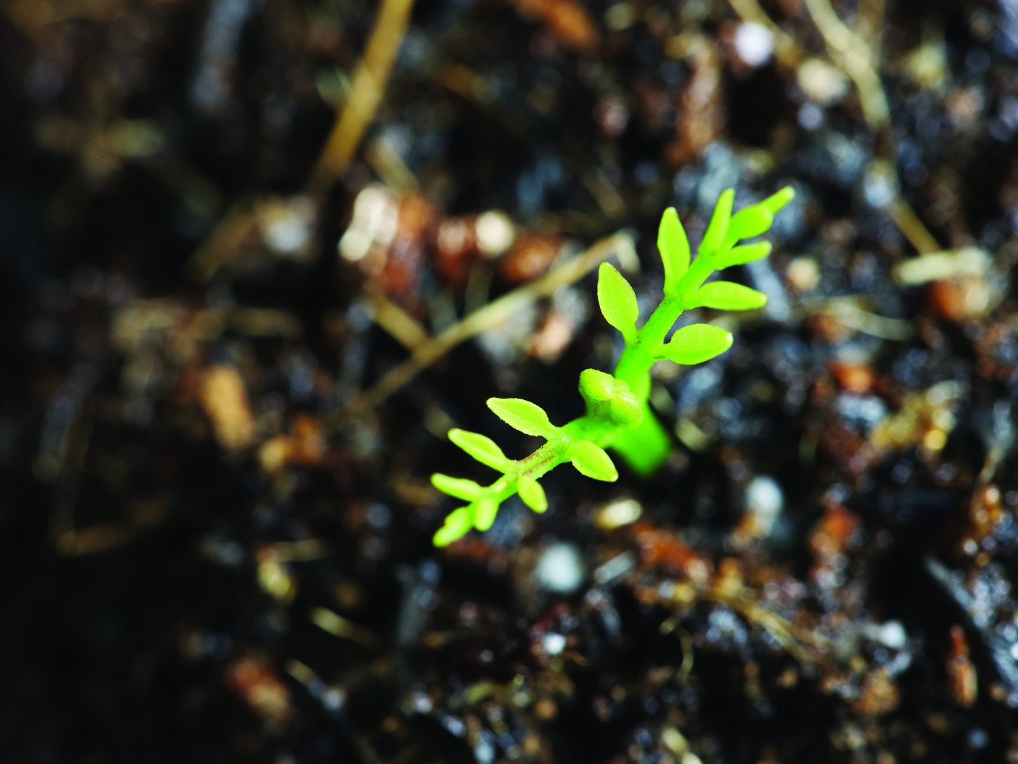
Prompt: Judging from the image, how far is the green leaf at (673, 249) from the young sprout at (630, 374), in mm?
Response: 6 mm

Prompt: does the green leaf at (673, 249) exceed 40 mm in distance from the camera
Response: yes

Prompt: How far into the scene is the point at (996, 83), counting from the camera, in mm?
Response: 65 mm

